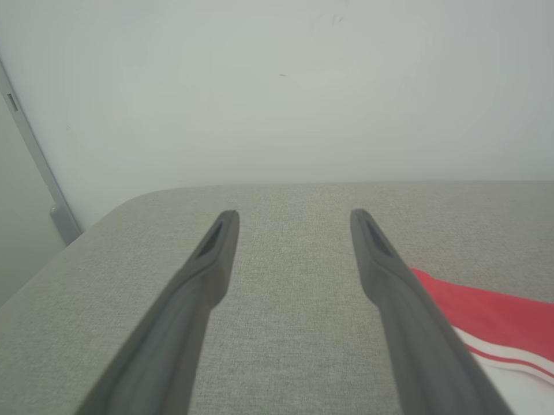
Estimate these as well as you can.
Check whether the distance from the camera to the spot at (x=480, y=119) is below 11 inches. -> No.
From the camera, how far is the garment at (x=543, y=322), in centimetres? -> Approx. 19.3 centimetres.
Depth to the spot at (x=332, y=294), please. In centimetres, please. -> Approx. 26.1 centimetres.
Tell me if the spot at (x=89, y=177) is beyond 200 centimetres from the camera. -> No.
